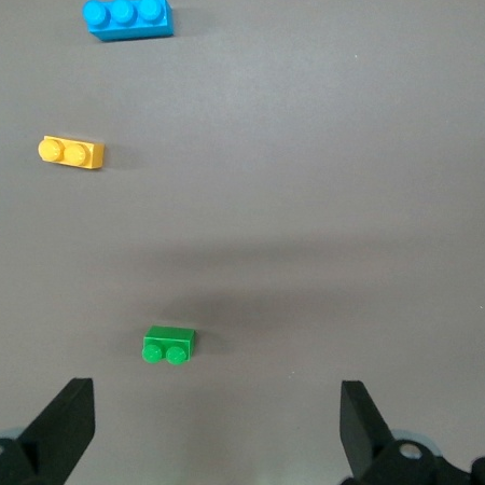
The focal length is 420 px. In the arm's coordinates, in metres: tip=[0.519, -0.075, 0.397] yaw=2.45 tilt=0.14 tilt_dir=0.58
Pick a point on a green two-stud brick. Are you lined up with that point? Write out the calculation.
Green two-stud brick: pixel (171, 344)
Spot straight below the gripper: (250, 211)
Offset right in the image ~ -0.105 m
Offset up in the image ~ -0.169 m
Image right, in the arm's axes = (cos(yaw), sin(yaw)) = (cos(2.45), sin(2.45)) = (-0.770, 0.638)
Image up, in the arm's axes = (-sin(yaw), cos(yaw)) = (-0.638, -0.770)
Move = offset right * image right + offset up * image up = -0.105 * (-0.770, 0.638) + (-0.169) * (-0.638, -0.770) = (0.189, 0.063) m
Goal = tip + move = (0.519, -0.075) + (0.189, 0.063) = (0.708, -0.012) m
Length of the move = sqrt(0.189**2 + 0.063**2) = 0.199 m
Lined up (within 0.02 m)? 0.199 >= 0.02, so no
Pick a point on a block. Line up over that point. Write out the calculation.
Block: pixel (121, 18)
Spot straight below the gripper: (250, 211)
Offset right in the image ~ -0.140 m
Offset up in the image ~ 0.232 m
Image right, in the arm's axes = (cos(yaw), sin(yaw)) = (cos(2.45), sin(2.45)) = (-0.770, 0.638)
Image up, in the arm's axes = (-sin(yaw), cos(yaw)) = (-0.638, -0.770)
Move = offset right * image right + offset up * image up = -0.140 * (-0.770, 0.638) + 0.232 * (-0.638, -0.770) = (-0.040, -0.268) m
Goal = tip + move = (0.519, -0.075) + (-0.040, -0.268) = (0.479, -0.343) m
Length of the move = sqrt((-0.040)**2 + (-0.268)**2) = 0.271 m
Lined up before the move (within 0.02 m)? 0.271 >= 0.02, so no
